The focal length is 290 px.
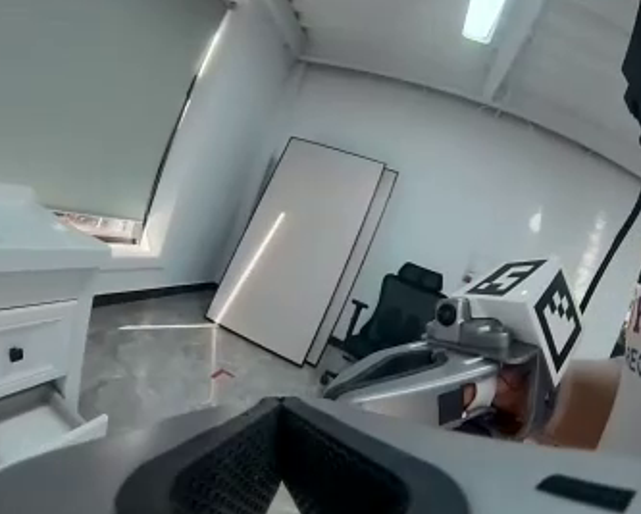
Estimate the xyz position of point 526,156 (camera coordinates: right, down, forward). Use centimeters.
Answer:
(204.3, -96.8, 254.3)

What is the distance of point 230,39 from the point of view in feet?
6.750

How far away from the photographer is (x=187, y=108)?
211.5 centimetres

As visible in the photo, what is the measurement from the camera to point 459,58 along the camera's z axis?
2.344 metres

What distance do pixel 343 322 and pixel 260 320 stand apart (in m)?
0.763

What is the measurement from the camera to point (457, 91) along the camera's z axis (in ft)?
8.628

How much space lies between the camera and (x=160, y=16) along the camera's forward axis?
1495mm

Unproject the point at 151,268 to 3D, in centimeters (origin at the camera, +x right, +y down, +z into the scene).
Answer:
(-138.5, 9.6, 213.7)

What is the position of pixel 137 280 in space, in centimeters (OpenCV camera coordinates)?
(-144.4, 18.6, 202.5)

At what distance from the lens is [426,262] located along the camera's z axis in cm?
261.8

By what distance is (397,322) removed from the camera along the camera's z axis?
2.205 metres

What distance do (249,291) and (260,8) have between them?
2571 mm

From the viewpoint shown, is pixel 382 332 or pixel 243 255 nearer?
pixel 382 332

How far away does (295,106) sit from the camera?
3003mm

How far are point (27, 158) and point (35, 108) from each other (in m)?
0.288

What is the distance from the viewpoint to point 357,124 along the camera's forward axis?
2864 millimetres

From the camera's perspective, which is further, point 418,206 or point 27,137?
point 418,206

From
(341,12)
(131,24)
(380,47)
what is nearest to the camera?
(131,24)

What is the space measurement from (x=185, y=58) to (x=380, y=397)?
2639mm

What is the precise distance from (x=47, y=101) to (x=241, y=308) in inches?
79.40

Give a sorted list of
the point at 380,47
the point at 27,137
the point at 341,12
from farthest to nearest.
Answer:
the point at 380,47
the point at 341,12
the point at 27,137

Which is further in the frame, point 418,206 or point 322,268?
point 418,206

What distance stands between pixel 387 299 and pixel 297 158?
1.499 m
